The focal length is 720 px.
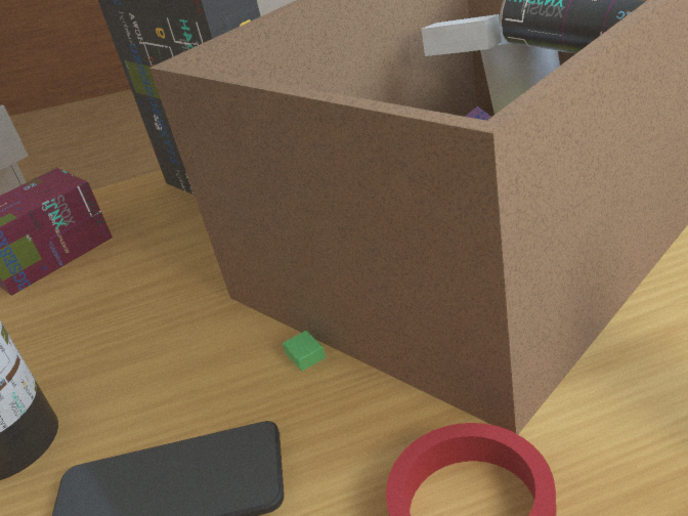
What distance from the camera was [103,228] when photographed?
786 millimetres

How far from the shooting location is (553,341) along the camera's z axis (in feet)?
1.551

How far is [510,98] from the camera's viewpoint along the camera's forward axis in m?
0.699

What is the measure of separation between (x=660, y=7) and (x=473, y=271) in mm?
214

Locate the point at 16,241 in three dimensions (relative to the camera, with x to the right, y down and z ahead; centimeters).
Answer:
(-32.5, -1.7, 72.3)

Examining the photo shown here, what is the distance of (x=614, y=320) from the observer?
542 millimetres

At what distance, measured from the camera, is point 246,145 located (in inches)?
19.91

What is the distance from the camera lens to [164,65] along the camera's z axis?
53.8cm

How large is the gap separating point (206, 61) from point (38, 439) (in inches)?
12.24

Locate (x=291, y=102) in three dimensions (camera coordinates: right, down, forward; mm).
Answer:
(-32, -96, 445)

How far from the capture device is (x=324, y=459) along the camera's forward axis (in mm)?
486

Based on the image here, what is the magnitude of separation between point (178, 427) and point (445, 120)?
1.024 ft

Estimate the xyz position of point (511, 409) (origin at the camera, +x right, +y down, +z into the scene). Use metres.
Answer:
(0.107, 0.097, 0.458)

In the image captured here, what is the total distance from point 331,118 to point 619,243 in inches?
9.25

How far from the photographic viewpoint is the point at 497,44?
26.29 inches

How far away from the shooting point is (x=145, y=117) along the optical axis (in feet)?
2.710
